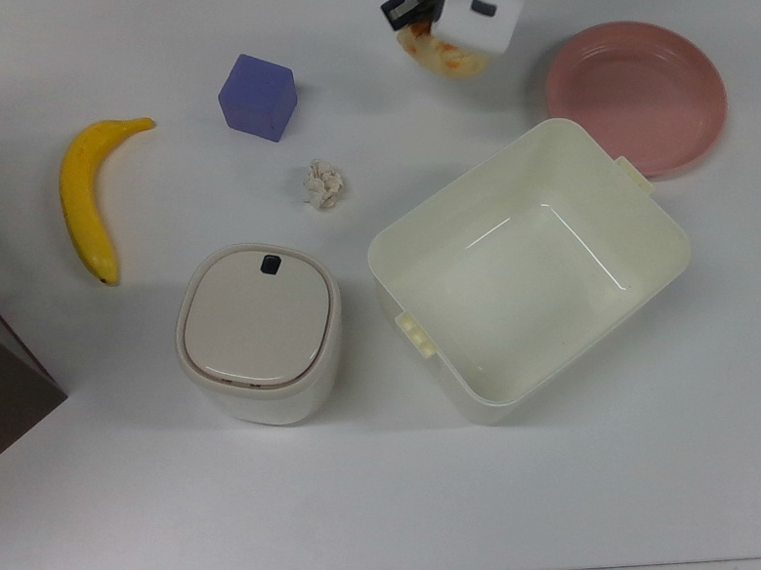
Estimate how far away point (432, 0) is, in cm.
77.9
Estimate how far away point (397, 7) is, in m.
0.805
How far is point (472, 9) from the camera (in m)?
0.701
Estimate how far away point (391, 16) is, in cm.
80.7
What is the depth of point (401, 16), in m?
0.815
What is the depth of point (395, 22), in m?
0.807
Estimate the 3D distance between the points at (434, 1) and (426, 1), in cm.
1.2
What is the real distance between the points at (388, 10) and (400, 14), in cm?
1.1
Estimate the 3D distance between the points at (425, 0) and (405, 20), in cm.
3.7
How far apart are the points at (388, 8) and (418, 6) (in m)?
0.029
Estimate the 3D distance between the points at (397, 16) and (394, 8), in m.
0.008
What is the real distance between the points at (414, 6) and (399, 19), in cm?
1.8
